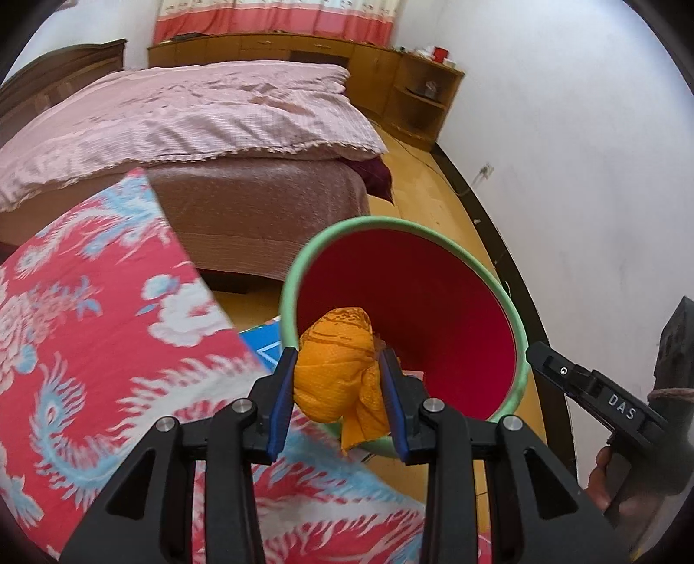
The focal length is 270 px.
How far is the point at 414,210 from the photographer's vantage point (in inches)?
52.72

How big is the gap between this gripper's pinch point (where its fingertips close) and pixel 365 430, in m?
0.039

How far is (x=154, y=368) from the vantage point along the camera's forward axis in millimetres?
132

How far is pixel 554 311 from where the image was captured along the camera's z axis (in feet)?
2.684

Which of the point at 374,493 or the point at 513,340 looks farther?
the point at 513,340

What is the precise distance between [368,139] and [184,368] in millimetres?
561

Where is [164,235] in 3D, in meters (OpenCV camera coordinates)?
(-0.162, -0.046, 0.198)

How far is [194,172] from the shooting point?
462 mm

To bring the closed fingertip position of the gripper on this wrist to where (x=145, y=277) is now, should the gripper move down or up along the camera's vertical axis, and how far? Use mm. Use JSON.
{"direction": "up", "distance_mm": 43}

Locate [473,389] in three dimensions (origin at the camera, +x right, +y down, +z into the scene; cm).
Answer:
(15.1, 12.0, 26.9)

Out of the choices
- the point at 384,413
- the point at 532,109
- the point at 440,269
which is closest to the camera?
the point at 384,413

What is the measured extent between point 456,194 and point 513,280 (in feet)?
2.593

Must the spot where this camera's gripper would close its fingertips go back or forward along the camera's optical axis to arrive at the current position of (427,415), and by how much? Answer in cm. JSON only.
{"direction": "back", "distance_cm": 5.8}

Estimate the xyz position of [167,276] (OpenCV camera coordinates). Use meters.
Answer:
(-0.137, -0.009, 0.175)

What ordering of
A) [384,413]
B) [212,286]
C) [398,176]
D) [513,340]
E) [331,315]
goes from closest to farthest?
[384,413]
[331,315]
[513,340]
[212,286]
[398,176]

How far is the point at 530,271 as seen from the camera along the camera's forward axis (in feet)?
3.194

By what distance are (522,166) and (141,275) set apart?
4.789ft

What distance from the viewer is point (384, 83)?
6.284 ft

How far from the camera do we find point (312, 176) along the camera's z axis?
519mm

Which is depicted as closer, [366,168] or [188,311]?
[188,311]

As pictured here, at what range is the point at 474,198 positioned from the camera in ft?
4.634

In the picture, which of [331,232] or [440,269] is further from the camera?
[440,269]

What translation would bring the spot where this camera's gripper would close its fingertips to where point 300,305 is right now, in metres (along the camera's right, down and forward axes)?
(-0.038, -0.018, 0.104)

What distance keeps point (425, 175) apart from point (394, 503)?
1.859 m

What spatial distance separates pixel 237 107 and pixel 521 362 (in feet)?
2.374

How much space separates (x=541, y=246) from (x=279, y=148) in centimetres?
108.2

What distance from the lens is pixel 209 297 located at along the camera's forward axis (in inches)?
6.85
